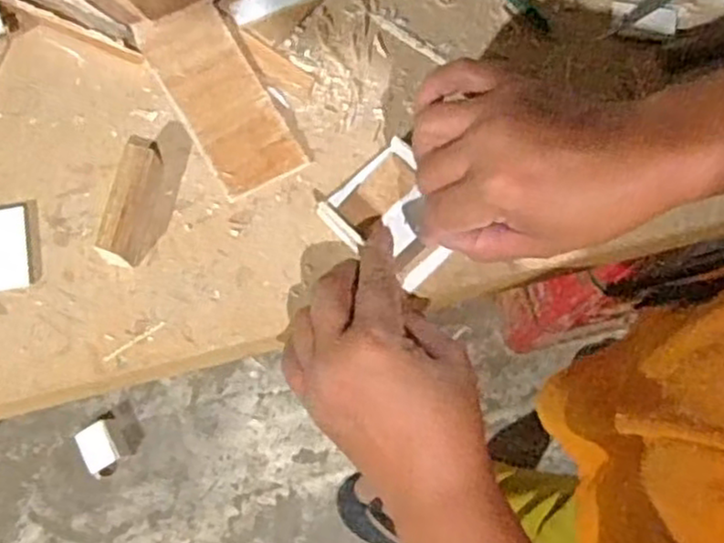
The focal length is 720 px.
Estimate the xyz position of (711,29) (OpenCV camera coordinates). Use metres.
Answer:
(0.206, -0.143, 0.446)

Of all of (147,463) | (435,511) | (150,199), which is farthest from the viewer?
(147,463)

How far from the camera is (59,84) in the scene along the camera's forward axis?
45.6 centimetres

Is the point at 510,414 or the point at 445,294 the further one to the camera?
the point at 510,414

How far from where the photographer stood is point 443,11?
459mm

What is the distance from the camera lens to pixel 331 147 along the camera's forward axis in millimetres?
442

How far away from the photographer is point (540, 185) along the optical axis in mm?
330

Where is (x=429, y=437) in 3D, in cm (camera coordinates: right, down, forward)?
(3.1, 7.7, 33.8)

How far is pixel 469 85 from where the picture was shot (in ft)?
1.194

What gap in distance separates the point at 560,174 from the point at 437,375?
10.7cm

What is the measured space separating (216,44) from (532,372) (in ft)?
2.994

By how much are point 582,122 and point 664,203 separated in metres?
0.053

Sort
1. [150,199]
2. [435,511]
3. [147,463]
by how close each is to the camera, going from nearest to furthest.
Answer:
[435,511], [150,199], [147,463]

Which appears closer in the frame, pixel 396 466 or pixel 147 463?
pixel 396 466

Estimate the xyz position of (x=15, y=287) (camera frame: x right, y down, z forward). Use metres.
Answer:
(-0.209, 0.010, 0.421)

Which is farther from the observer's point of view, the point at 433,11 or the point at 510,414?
the point at 510,414

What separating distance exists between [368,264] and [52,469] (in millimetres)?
1039

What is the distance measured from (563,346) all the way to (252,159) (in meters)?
0.900

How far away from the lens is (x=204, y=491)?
1.182 meters

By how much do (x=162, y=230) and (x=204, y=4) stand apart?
144 mm

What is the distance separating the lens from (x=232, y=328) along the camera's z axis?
1.370 feet

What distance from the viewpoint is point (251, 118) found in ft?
1.432

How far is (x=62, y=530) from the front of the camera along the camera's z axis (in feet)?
3.844
